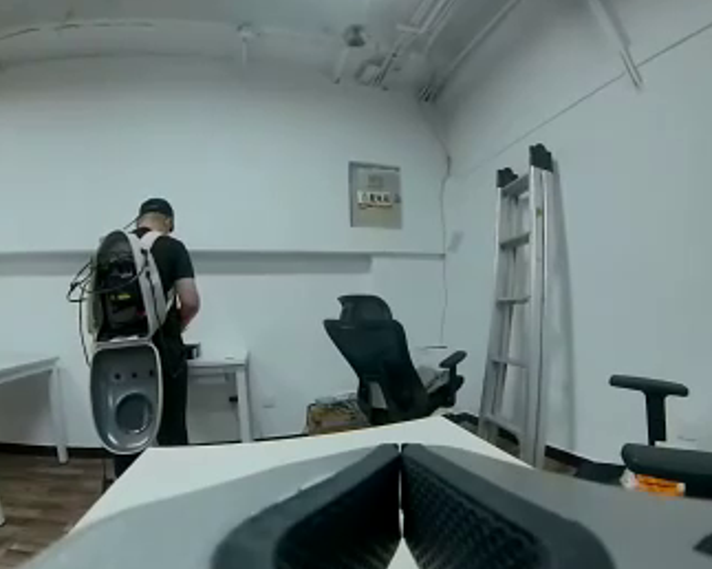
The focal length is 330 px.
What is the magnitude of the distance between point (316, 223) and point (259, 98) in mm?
1179

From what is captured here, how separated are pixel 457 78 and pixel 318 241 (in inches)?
78.41

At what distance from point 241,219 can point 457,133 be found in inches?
78.44

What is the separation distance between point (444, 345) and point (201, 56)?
3.317 metres

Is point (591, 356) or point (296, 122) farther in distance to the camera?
point (296, 122)

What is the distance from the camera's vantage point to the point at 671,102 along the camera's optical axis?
1.039m

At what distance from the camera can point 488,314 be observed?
2390 millimetres

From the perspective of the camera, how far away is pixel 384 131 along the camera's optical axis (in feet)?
9.401

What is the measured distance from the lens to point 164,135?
2.312 m

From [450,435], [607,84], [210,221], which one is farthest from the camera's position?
[210,221]

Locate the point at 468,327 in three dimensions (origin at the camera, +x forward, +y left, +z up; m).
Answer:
(2.643, -0.929, -0.363)

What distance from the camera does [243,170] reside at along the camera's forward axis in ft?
8.160

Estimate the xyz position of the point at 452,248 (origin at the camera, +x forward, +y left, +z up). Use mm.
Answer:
(2843, -856, 325)

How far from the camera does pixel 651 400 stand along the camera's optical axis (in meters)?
0.758

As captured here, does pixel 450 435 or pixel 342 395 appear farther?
pixel 342 395

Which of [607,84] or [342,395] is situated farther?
[342,395]

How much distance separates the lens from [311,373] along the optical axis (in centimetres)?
259.5

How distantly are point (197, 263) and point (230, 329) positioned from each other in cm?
54.6

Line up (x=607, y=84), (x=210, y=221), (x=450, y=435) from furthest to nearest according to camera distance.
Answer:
(x=210, y=221), (x=607, y=84), (x=450, y=435)

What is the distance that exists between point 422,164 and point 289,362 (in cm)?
210.5

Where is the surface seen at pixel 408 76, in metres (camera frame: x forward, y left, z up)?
(2.785, -0.456, 1.965)

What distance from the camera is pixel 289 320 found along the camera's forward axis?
2.575m

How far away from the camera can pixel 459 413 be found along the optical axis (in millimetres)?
2753
